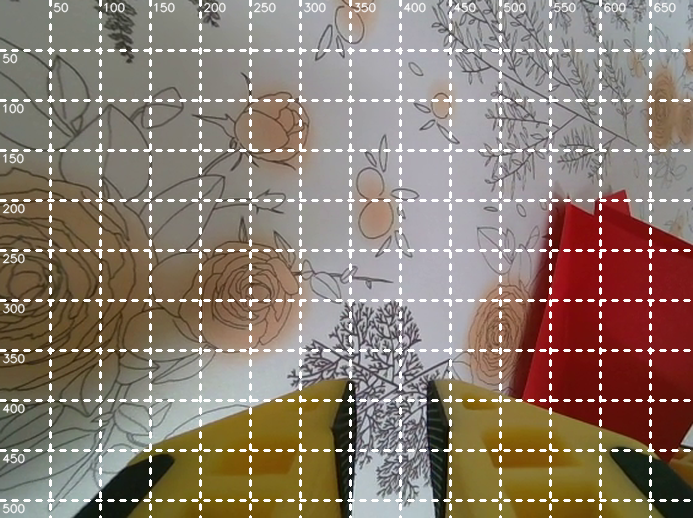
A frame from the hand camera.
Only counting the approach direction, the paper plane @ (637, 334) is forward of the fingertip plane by 8 cm.
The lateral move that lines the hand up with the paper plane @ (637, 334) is 10 cm to the right.
